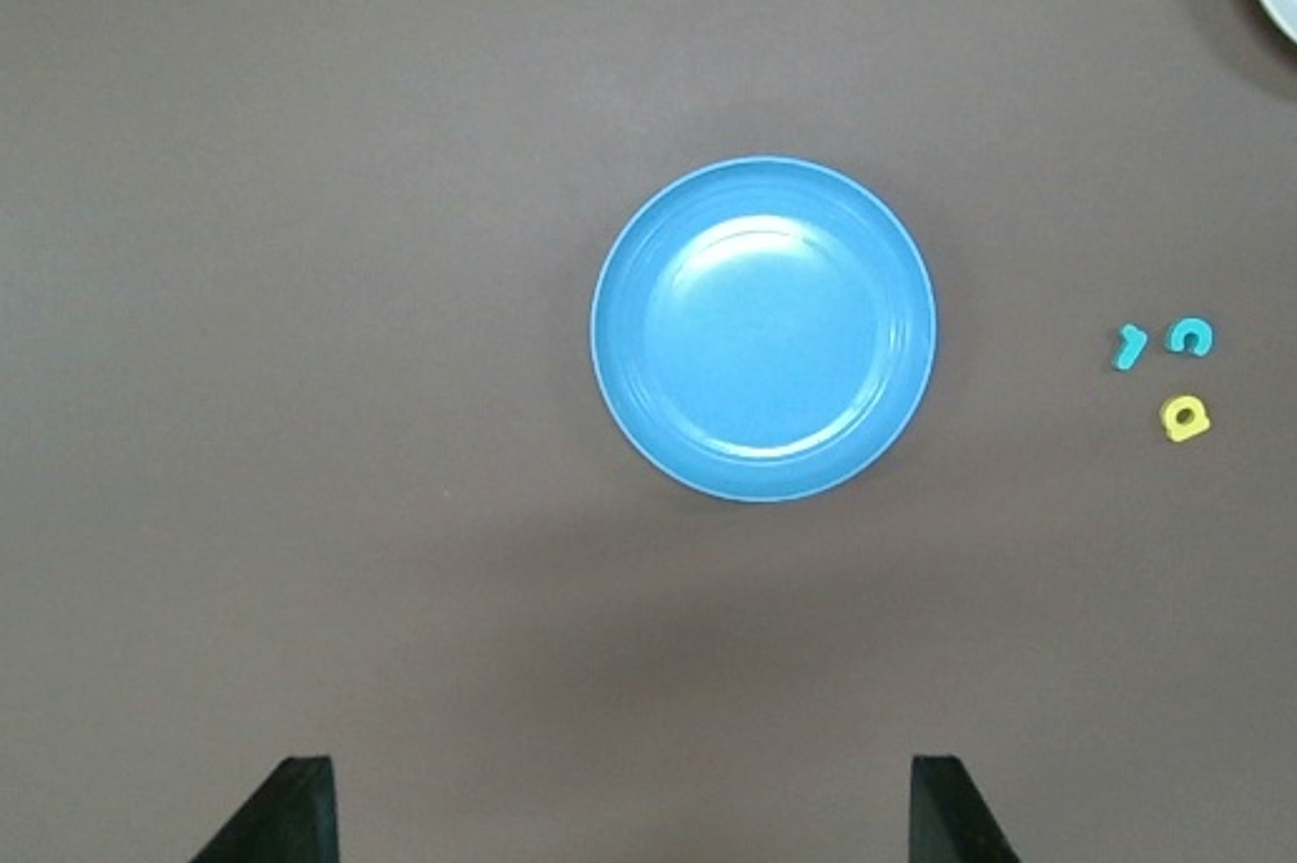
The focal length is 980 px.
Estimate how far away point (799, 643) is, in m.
0.61
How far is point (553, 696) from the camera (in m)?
0.61
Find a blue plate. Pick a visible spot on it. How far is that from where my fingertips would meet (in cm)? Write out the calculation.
Where the fingertips would meet: at (626, 777), depth ≈ 16.4 cm
Blue plate: at (761, 312), depth ≈ 57.2 cm
Forward = object depth - fingertip depth = 57.2 - 16.4 = 40.8 cm
Right of the fingertips ≈ 5.4 cm
Down from the fingertips ≈ -11.9 cm
Total distance = sqrt(forward^2 + right^2 + down^2) = sqrt(40.8^2 + 5.4^2 + (-11.9)^2) = 42.8 cm
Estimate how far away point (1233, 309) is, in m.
0.58
